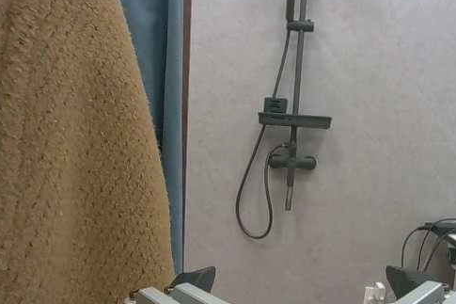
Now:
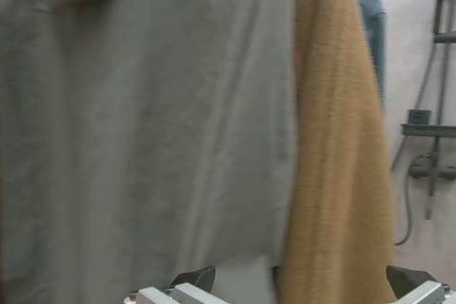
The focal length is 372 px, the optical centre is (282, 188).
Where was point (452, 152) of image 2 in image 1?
[309, 142]
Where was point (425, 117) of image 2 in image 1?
[282, 105]
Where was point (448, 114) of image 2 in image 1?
[304, 103]
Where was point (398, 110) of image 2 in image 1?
[255, 98]
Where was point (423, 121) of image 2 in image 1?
[280, 110]
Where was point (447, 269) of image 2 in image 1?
[308, 258]
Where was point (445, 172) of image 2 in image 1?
[303, 162]
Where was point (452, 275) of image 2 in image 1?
[314, 263]
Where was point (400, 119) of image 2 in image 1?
[257, 107]
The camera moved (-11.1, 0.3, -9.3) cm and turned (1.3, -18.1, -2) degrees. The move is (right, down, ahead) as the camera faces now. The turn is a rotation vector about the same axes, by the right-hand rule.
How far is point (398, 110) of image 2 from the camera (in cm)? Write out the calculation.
Match in image 1: (255, 98)
Lens distortion: small
With the camera's turn undone = (255, 98) rotated by (-1.3, 18.1, 2) degrees = (377, 106)
Shift in x = 377 − 398 = -21 px
Pixels from centre = 377 − 282 = 95 px
Depth = (focal length × move right − pixels from centre × move ahead) / shift = (372 × (-11.1) − 95 × (-9.3)) / (-21) = (-4129.2 − (-883.5)) / (-21) = -3245.7 / (-21) = 154.6 cm
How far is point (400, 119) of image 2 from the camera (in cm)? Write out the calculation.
Match in image 1: (257, 107)
Lens distortion: small
With the camera's turn undone = (257, 107) rotated by (-1.3, 18.1, 2) degrees = (379, 115)
Shift in x = 379 − 400 = -21 px
Pixels from centre = 379 − 282 = 97 px
Depth = (focal length × move right − pixels from centre × move ahead) / shift = (372 × (-11.1) − 97 × (-9.3)) / (-21) = (-4129.2 − (-902.1)) / (-21) = -3227.1 / (-21) = 153.7 cm
